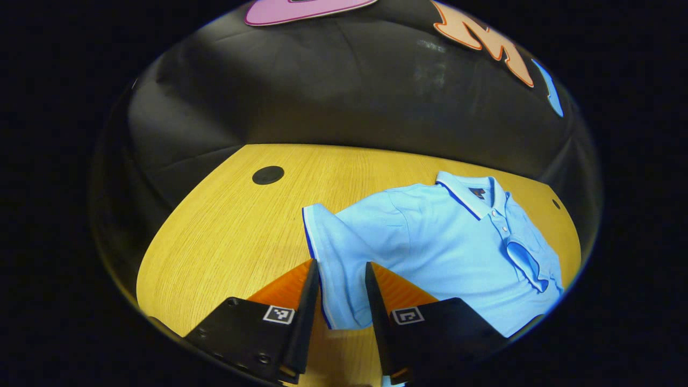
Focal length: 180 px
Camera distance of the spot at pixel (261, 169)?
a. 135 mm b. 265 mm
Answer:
b. 265 mm
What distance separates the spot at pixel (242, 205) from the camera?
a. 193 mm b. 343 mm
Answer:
a. 193 mm
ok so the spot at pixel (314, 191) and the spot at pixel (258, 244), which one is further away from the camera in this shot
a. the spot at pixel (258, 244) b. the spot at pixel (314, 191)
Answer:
b. the spot at pixel (314, 191)
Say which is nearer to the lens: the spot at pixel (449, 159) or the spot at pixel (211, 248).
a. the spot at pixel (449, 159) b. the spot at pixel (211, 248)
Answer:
b. the spot at pixel (211, 248)
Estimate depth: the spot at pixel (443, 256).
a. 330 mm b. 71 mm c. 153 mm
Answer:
c. 153 mm
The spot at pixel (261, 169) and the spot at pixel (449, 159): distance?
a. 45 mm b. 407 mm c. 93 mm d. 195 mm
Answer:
b. 407 mm
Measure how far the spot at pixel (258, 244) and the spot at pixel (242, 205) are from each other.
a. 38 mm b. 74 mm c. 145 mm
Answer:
b. 74 mm
